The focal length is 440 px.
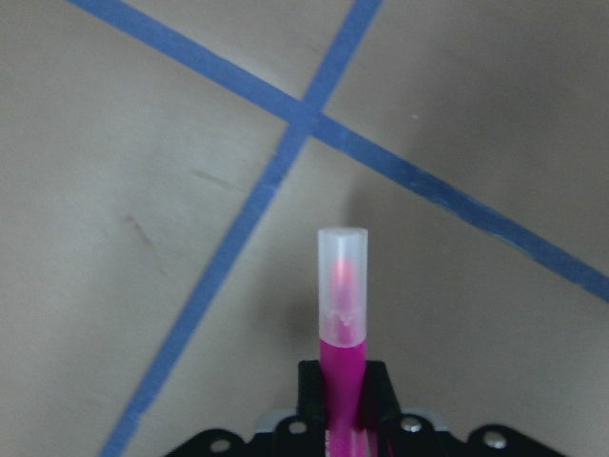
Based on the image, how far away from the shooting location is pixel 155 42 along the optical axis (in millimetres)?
174

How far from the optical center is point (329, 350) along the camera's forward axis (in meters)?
0.139

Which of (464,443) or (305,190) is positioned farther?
(305,190)

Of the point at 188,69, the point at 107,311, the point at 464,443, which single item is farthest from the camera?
the point at 107,311

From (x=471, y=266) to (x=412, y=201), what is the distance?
0.040 m

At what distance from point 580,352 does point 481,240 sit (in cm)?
7.5

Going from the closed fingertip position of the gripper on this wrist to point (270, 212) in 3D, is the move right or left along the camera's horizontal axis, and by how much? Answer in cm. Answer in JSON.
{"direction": "left", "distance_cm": 2.8}

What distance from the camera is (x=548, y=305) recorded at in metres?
0.201

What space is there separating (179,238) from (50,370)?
0.288 feet

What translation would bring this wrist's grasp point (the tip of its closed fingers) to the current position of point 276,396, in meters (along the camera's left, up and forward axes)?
(0.027, -0.021, 0.047)

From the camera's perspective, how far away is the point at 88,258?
191 millimetres

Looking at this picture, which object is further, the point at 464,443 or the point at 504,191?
the point at 504,191

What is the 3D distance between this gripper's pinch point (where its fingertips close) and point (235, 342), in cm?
6.1

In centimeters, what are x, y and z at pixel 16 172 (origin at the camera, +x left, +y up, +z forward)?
(12.1, 2.4, 18.3)

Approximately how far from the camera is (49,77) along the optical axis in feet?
0.576

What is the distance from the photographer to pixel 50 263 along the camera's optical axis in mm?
191

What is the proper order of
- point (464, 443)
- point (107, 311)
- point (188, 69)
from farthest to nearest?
point (107, 311)
point (188, 69)
point (464, 443)

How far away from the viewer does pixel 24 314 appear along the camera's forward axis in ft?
0.642

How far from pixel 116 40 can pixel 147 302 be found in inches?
4.30

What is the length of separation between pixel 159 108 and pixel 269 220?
64mm

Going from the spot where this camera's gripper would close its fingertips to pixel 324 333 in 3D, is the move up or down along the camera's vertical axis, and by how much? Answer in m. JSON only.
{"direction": "up", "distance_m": 0.025}

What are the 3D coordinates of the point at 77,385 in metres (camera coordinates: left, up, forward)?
(0.106, -0.071, 0.203)

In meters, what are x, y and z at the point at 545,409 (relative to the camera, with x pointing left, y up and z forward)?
(-0.115, -0.087, 0.212)

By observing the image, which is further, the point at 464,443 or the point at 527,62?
the point at 527,62

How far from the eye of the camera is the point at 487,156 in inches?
7.35

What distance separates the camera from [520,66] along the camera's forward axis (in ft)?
0.588

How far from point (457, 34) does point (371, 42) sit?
3.4 cm
